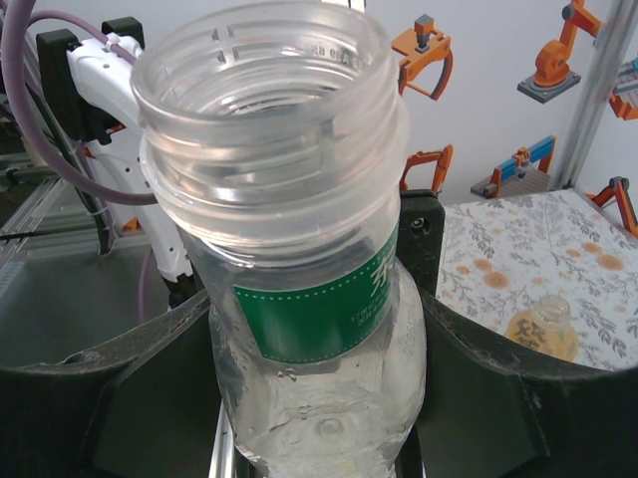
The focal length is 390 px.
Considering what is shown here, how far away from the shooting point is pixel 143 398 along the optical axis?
0.237 ft

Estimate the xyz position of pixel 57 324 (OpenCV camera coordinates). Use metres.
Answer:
(-0.457, 0.150, 0.673)

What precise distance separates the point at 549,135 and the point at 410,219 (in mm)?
853

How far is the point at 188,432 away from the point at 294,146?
0.249ft

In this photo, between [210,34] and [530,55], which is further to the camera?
[530,55]

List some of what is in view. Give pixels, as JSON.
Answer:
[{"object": "see-through plastic bottle", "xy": [299, 199]}]

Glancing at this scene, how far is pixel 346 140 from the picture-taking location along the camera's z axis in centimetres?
7.3

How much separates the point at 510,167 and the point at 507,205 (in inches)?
4.54

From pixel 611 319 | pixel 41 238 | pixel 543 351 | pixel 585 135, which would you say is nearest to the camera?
pixel 543 351

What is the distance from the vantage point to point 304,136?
6.7cm

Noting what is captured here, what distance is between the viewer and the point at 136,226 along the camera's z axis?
2.869 ft

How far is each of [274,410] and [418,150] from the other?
2.607 ft

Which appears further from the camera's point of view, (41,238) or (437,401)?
(41,238)

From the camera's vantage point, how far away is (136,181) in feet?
1.521

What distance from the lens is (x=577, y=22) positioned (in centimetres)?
69.9

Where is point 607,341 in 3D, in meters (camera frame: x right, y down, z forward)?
(0.408, 0.148, 0.553)

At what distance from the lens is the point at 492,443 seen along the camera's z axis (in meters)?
0.068

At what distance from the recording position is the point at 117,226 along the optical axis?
2.825 feet
